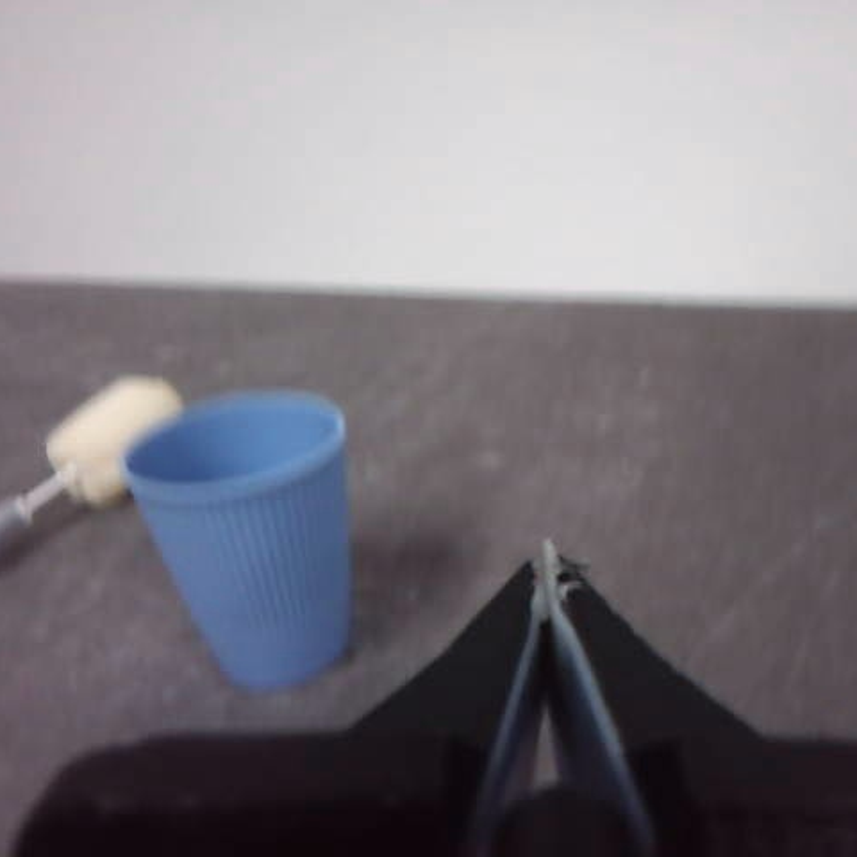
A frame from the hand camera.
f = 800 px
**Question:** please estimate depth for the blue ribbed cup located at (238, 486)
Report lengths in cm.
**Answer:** 27.9cm

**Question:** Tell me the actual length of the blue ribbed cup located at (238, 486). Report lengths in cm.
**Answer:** 12.0cm

